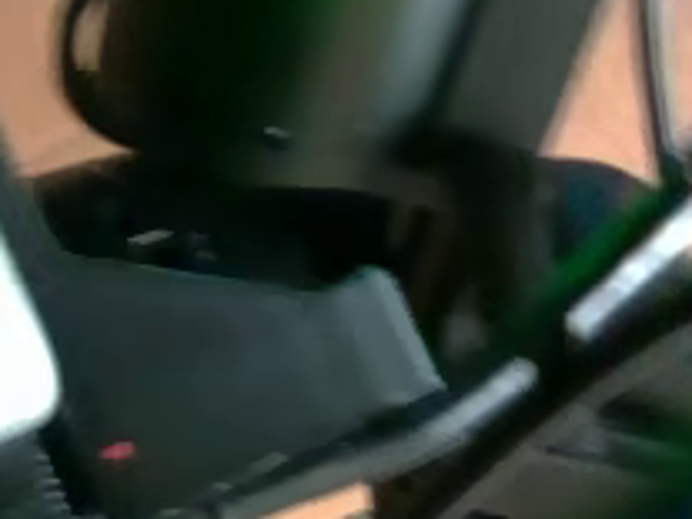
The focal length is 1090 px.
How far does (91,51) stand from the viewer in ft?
0.539

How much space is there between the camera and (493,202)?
17.1cm

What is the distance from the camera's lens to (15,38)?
0.864 meters

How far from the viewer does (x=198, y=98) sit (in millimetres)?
154

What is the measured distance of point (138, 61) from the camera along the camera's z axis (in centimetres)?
15.6

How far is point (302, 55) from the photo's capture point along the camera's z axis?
0.493 ft

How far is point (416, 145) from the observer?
0.166m

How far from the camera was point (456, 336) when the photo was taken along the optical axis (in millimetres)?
175

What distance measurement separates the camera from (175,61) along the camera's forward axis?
153 millimetres
